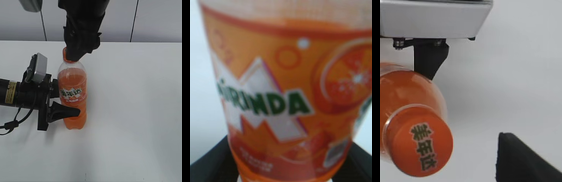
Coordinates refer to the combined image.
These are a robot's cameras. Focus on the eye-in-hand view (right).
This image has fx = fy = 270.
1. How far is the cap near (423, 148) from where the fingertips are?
9 millimeters.
